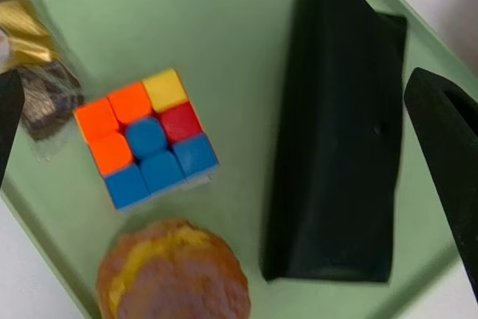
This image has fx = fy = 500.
How wide is the puzzle cube at <146, 139>, so I know how far to open the claw? (in centimeters)
=> 5.5cm.
Tell me how far into the scene the puzzle cube at <146, 139> sits, measured from the camera. (in centimeters)
=> 24.9cm.
